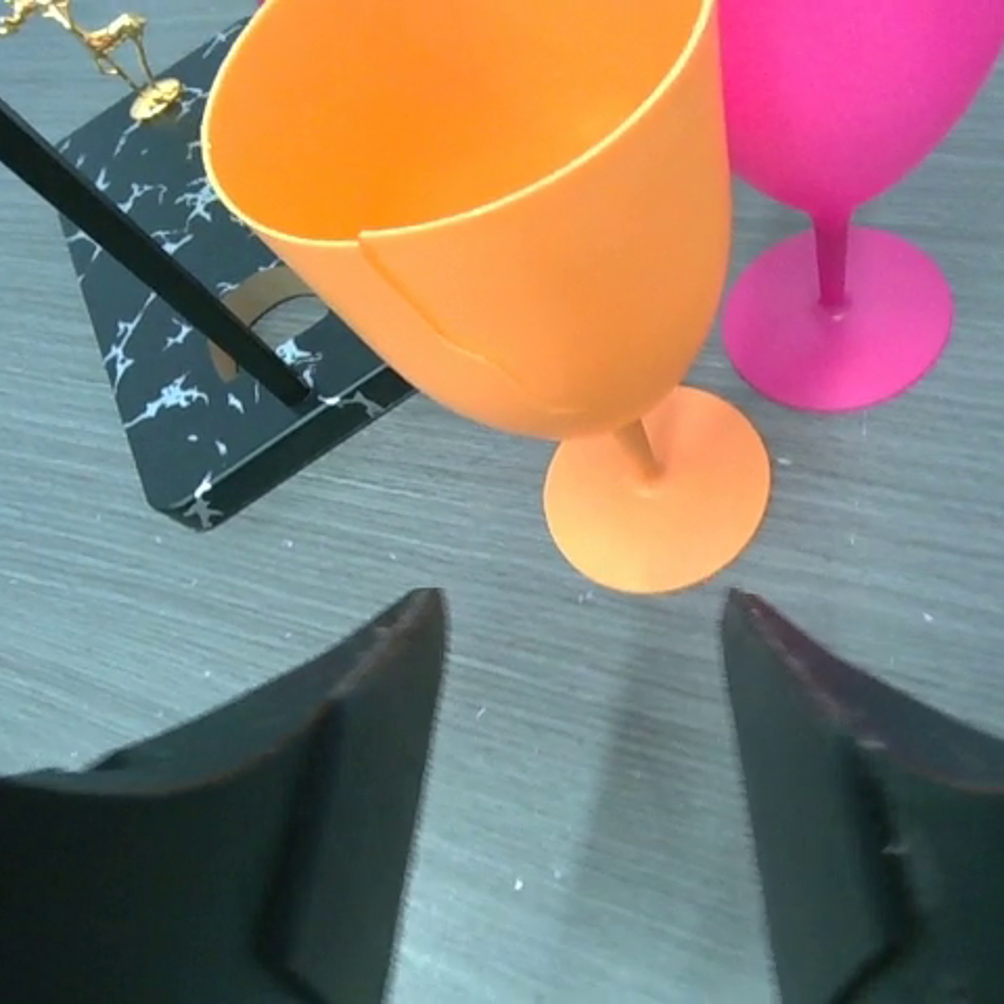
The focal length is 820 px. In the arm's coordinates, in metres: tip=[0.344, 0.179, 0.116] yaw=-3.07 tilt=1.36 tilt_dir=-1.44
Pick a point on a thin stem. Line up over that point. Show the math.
Thin stem: pixel (829, 291)
Spot straight below the gripper: (678, 731)
Offset right in the picture ≈ 0.060 m
Offset up in the picture ≈ 0.131 m
Picture right, in the arm's axes = (cos(yaw), sin(yaw)) = (cos(-3.07), sin(-3.07)) = (-0.997, -0.072)
Picture up, in the arm's axes = (-sin(yaw), cos(yaw)) = (0.072, -0.997)
Move = offset right * picture right + offset up * picture up = 0.060 * (-0.997, -0.072) + 0.131 * (0.072, -0.997) = (-0.050, -0.135) m
Goal = tip + move = (0.344, 0.179) + (-0.050, -0.135) = (0.294, 0.044) m
Distance to move = sqrt((-0.050)^2 + (-0.135)^2) = 0.144 m
Already lined up (within 0.02 m)? 0.144 >= 0.02, so no
